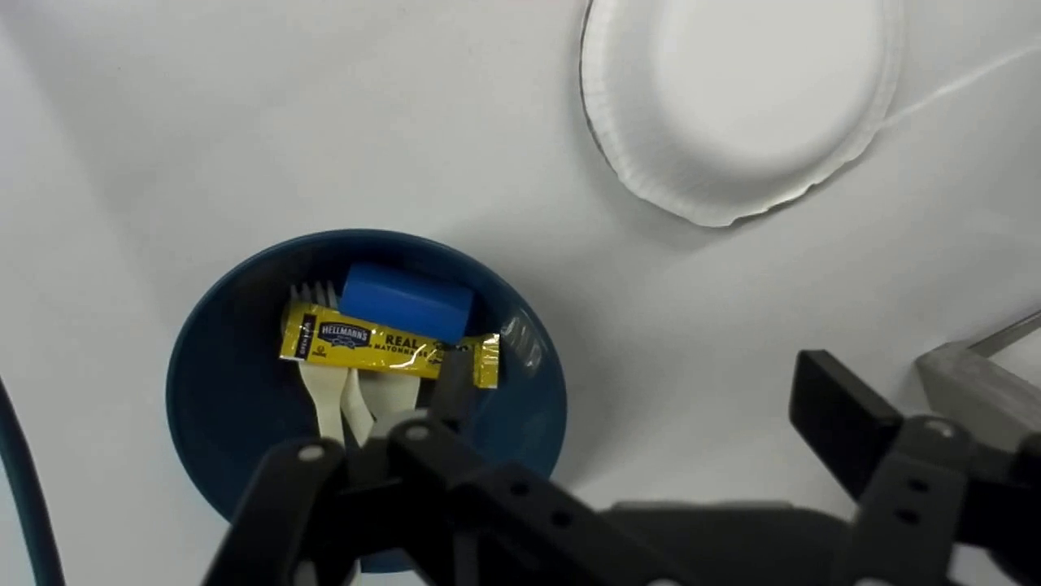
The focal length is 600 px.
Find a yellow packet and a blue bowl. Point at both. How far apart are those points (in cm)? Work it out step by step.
Yellow packet: pixel (330, 338), depth ≈ 29.6 cm
Blue bowl: pixel (240, 408), depth ≈ 29.2 cm
Offset across the image ≈ 5.4 cm
Depth offset = 29.6 - 29.2 = 0.4 cm
Distance = sqrt(offset across the image^2 + depth offset^2) = sqrt(5.4^2 + 0.4^2) = 5.4 cm
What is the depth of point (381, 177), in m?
0.295
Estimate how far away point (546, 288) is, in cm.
32.0
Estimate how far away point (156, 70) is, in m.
0.272
